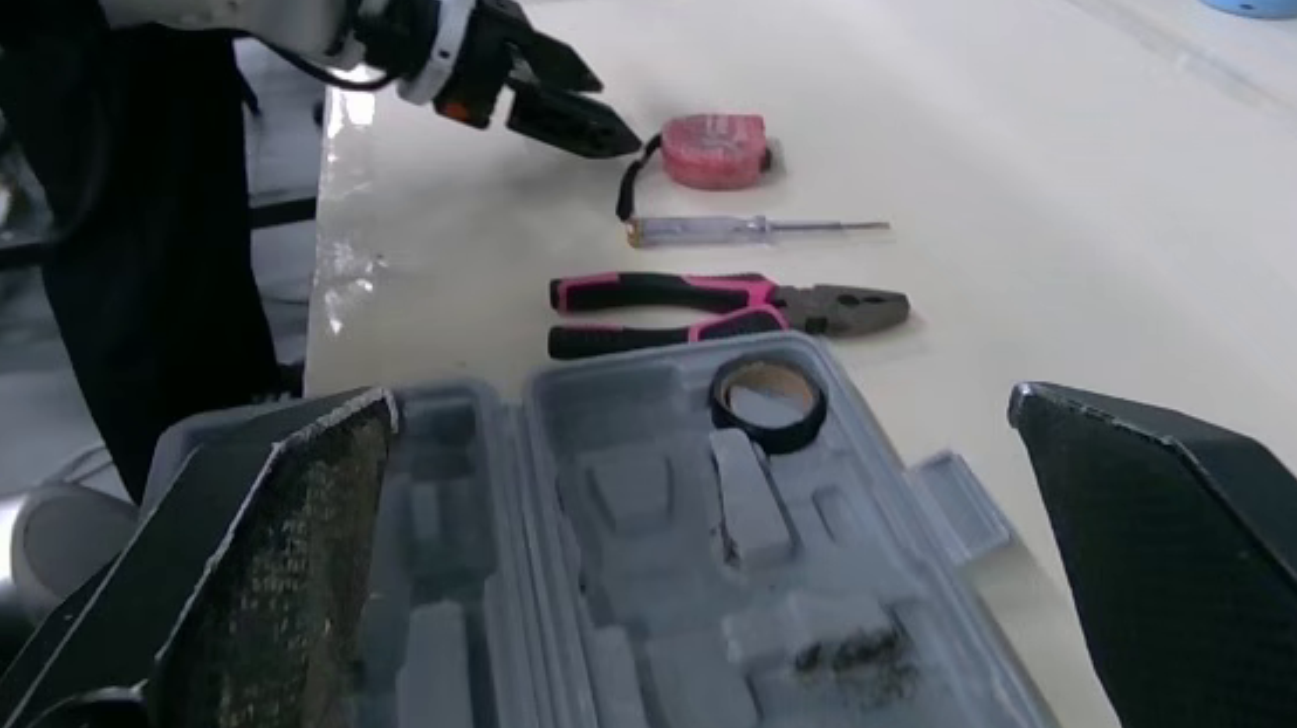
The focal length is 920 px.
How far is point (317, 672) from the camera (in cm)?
7.5
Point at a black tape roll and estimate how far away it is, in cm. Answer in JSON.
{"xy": [773, 378], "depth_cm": 35.0}
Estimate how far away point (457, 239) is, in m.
0.449
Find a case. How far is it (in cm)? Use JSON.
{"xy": [743, 701], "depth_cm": 25.1}
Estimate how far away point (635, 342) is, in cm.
36.6
